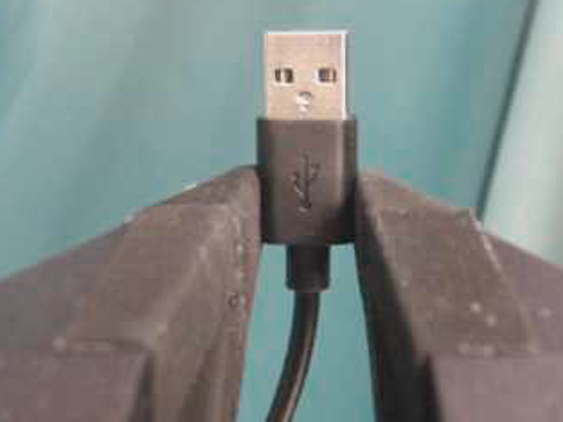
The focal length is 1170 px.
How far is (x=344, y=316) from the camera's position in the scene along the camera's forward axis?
523 millimetres

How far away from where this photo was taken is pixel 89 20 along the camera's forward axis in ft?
1.15

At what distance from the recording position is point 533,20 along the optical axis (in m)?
0.75

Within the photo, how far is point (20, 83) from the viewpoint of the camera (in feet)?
1.07

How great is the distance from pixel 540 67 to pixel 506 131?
4.7 cm

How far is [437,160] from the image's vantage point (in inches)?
23.96

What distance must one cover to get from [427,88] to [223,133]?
0.641 ft

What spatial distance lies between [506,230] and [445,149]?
0.13 m

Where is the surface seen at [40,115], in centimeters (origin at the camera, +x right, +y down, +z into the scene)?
(-6.8, -2.7, 33.5)

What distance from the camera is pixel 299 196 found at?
0.16m

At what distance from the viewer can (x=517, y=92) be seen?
751mm

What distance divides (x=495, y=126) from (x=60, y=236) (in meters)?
0.40

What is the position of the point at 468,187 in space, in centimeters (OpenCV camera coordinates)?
(10.5, -1.3, 65.5)

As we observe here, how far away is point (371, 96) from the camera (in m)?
0.53

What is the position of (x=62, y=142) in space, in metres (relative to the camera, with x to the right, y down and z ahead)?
(-0.064, -0.020, 0.343)

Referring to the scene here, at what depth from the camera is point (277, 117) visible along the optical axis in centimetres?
16.1
